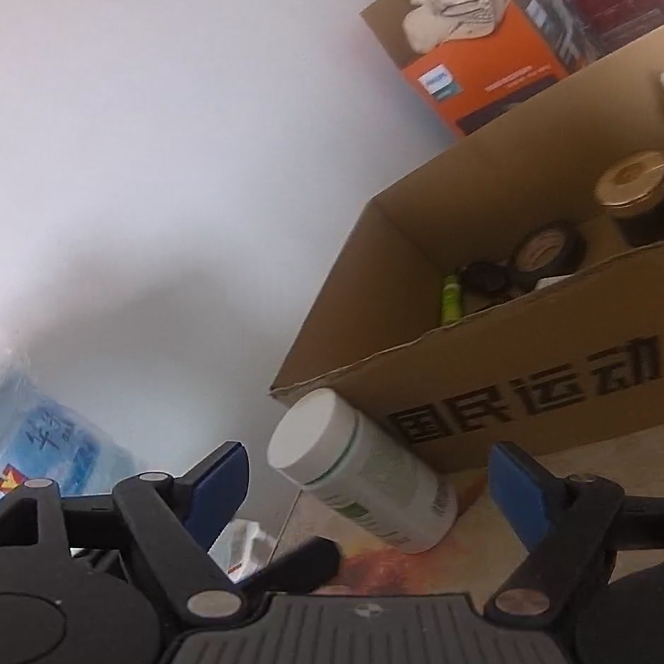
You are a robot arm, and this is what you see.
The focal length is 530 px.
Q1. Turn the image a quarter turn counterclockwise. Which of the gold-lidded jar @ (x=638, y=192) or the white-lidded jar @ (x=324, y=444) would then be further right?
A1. the white-lidded jar

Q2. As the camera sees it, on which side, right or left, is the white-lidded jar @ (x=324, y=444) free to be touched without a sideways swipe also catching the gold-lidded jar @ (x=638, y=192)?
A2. left

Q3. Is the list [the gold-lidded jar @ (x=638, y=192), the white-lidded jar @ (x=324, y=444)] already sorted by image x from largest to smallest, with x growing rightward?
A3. yes

